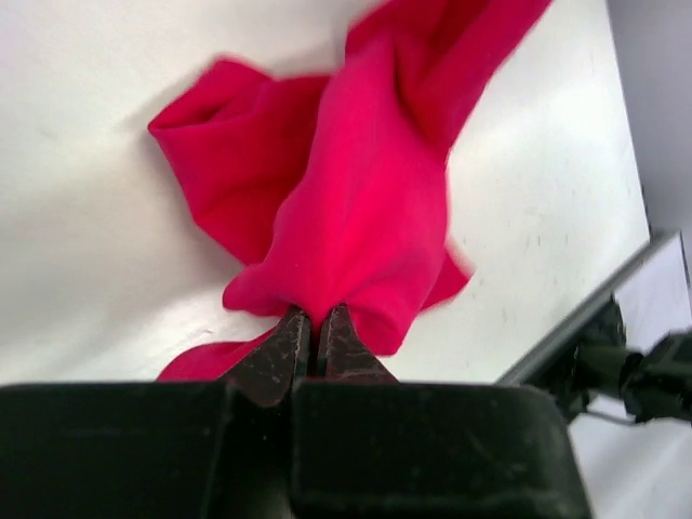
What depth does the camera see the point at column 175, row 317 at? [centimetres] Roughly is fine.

28cm

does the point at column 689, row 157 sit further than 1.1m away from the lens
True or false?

false

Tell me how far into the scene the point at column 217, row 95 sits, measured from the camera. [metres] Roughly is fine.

0.27m

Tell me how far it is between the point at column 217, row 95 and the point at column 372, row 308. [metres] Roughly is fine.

0.19m

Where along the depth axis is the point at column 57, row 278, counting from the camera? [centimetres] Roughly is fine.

24cm

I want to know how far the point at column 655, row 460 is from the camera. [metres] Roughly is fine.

0.64m

